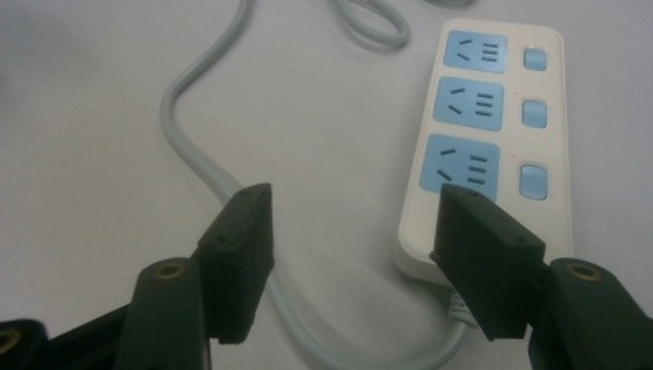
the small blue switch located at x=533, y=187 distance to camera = 15.1cm
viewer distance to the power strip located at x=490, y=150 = 16.2cm
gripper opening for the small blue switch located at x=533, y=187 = 1.2cm
